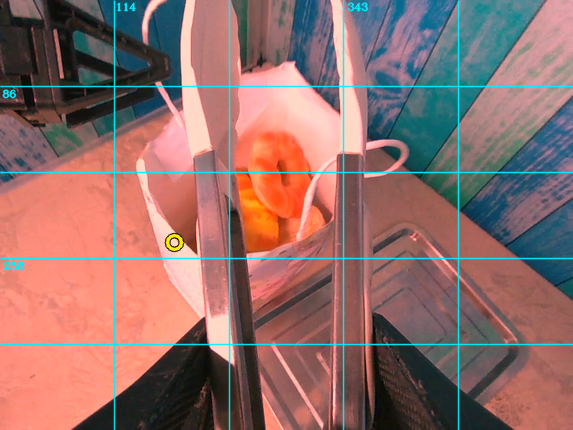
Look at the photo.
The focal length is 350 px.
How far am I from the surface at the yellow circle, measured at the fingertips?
It's 189 millimeters.
